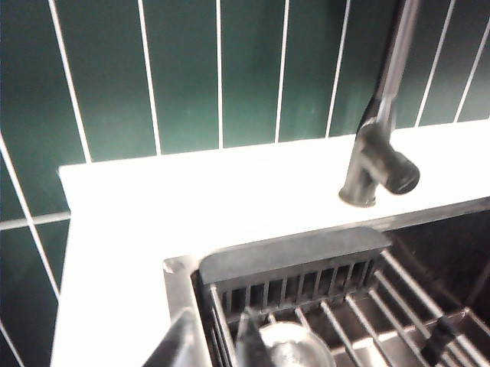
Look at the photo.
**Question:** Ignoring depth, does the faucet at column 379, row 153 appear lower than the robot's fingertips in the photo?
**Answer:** no

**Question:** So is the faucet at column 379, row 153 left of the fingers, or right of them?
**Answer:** right

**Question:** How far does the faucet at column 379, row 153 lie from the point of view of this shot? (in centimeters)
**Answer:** 38.2

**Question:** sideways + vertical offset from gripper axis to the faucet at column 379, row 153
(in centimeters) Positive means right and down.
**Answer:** [14.6, 7.6]

